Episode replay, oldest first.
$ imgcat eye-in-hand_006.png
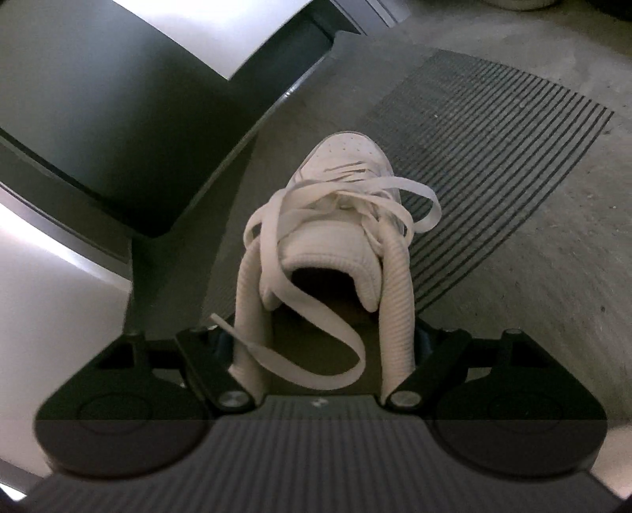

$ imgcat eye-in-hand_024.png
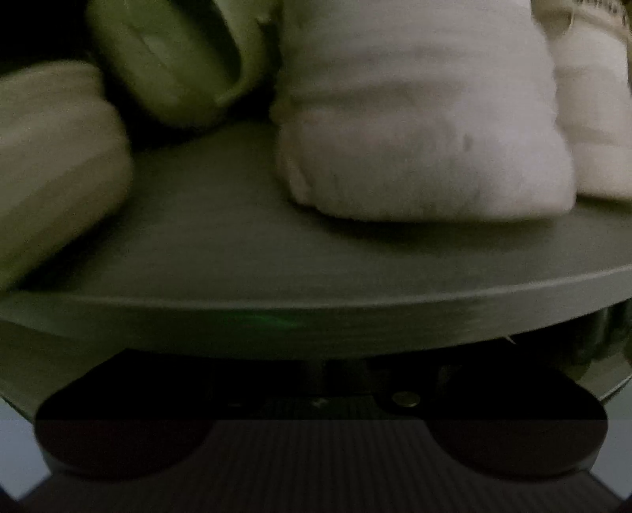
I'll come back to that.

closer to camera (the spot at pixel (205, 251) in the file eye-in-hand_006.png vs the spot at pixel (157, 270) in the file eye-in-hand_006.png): spot at pixel (205, 251) in the file eye-in-hand_006.png
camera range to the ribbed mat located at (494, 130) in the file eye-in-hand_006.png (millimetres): 224
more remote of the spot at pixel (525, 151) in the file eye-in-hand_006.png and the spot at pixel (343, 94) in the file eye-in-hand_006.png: spot at pixel (343, 94) in the file eye-in-hand_006.png
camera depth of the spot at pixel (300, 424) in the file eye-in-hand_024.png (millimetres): 54
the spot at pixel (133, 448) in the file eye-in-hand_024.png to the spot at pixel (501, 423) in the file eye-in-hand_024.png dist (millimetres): 75
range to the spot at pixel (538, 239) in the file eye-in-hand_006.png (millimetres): 164
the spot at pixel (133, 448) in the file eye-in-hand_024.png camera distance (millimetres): 38
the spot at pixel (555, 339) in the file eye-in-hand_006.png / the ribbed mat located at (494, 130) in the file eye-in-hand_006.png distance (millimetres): 191
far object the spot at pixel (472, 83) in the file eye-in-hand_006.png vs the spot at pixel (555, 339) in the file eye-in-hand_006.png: spot at pixel (472, 83) in the file eye-in-hand_006.png
